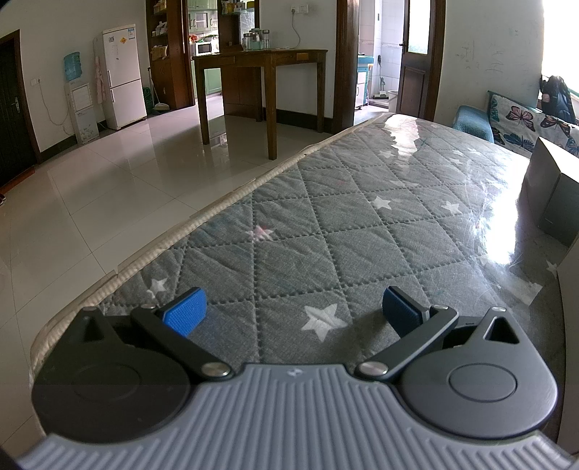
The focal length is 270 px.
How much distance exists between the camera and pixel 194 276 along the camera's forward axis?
173 millimetres

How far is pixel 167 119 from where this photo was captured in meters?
2.978

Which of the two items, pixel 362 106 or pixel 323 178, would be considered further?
pixel 362 106

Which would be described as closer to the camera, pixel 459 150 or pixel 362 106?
pixel 459 150

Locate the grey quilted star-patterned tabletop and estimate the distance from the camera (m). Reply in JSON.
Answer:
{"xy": [325, 223], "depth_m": 0.219}

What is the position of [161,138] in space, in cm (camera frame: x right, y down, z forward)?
(-135.3, -87.9, 237.5)

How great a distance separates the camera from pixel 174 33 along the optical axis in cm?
279.9

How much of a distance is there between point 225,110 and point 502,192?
10.441 ft

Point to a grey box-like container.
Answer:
(550, 195)

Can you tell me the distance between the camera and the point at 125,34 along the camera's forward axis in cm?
229.4

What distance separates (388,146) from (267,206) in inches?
8.71

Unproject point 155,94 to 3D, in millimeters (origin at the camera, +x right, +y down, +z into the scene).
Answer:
(-2128, -1990, 3330)

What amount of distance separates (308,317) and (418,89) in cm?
260.1

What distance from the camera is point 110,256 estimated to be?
1092mm

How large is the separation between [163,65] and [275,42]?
2.066m

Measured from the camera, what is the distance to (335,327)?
0.473 ft

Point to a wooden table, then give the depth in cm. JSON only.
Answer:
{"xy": [271, 90], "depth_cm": 151.8}

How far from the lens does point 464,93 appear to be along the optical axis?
4.852 feet

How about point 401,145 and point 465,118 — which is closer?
point 401,145

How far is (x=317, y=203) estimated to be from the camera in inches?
9.54
